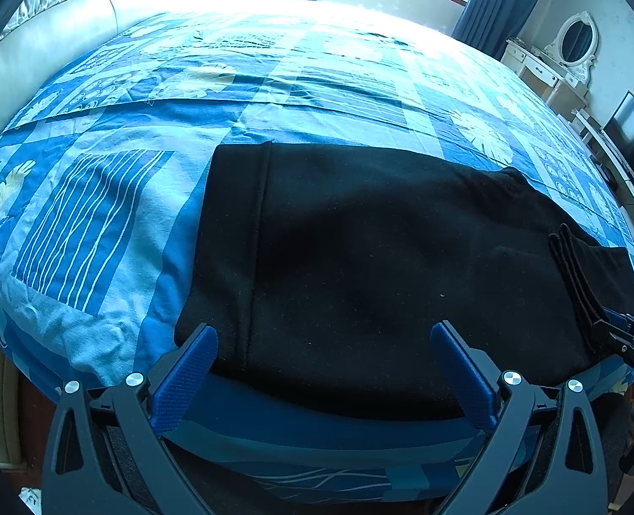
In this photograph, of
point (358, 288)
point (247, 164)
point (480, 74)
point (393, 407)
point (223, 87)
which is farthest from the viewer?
point (480, 74)

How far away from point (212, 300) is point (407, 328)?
0.105 metres

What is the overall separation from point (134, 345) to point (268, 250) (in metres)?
0.102

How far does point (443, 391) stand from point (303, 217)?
0.124m

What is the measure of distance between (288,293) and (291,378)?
0.045 meters

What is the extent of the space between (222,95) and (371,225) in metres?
0.255

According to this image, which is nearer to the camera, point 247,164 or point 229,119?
point 247,164

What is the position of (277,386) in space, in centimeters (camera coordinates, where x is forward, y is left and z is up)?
(11.3, 1.9, -6.2)

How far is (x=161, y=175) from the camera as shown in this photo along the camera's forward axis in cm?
18.0

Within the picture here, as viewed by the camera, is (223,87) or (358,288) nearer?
(358,288)

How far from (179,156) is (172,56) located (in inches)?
14.21

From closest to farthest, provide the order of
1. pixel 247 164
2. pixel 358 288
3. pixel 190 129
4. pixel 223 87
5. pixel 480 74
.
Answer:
pixel 358 288 < pixel 247 164 < pixel 190 129 < pixel 223 87 < pixel 480 74

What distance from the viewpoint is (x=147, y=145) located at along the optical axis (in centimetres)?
20.1

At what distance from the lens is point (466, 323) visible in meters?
0.136

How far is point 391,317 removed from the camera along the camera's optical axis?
133 millimetres

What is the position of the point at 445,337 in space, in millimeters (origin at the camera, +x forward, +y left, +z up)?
(92, -52, -33)

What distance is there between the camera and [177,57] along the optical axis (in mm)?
326

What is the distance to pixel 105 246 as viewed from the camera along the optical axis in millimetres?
148

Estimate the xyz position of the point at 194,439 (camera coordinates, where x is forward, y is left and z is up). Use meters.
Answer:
(0.105, 0.068, -0.100)

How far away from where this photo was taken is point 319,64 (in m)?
0.336

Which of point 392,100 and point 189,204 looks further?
point 392,100

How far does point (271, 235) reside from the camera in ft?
0.479

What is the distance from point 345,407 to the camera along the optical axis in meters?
0.114
